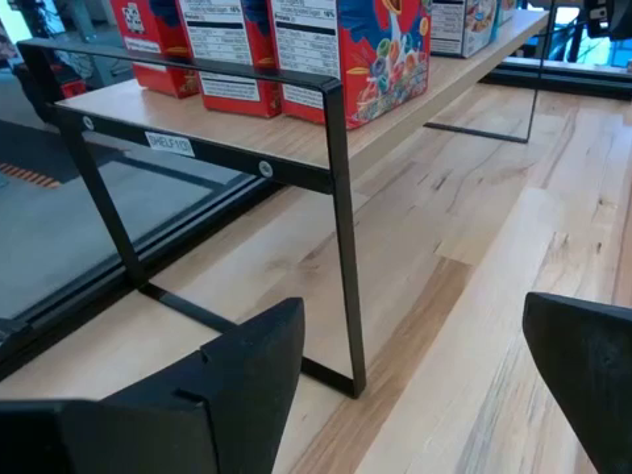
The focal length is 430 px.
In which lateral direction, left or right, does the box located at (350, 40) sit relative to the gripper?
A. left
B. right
A.
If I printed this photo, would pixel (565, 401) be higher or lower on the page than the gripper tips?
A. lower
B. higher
A.
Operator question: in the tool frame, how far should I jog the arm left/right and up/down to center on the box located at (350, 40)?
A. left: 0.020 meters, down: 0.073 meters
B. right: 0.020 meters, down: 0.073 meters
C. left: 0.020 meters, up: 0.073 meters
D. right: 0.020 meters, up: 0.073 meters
C.
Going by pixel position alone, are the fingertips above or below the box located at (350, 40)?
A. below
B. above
A.
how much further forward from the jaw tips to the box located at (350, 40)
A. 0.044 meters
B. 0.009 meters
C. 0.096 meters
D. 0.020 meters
C.
